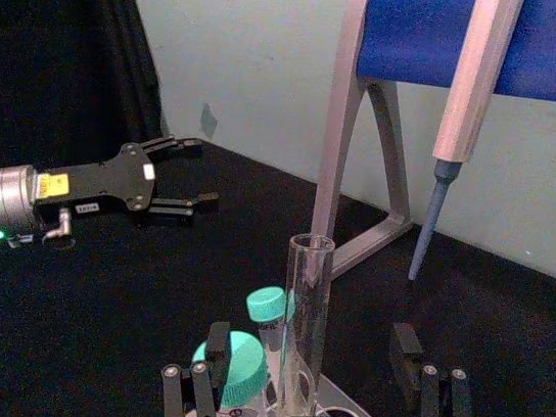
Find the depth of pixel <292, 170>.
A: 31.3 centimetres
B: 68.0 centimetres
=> B
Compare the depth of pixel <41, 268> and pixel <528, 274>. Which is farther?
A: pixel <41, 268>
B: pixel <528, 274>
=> A
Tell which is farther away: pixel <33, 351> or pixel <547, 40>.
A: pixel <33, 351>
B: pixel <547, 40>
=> A
